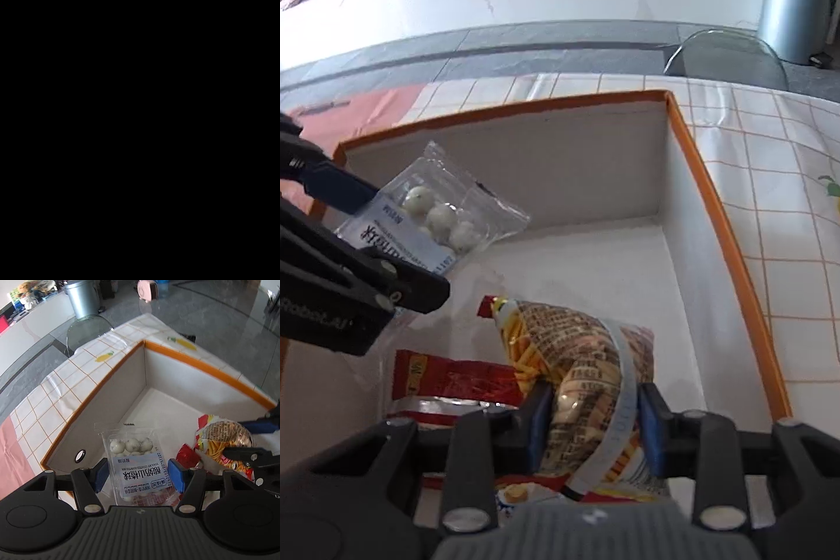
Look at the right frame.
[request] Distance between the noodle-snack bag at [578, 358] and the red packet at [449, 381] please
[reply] 0.146 m
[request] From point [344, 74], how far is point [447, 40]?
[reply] 0.437 m
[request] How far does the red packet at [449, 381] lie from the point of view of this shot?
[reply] 0.252 m
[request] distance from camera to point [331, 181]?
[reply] 0.187 m
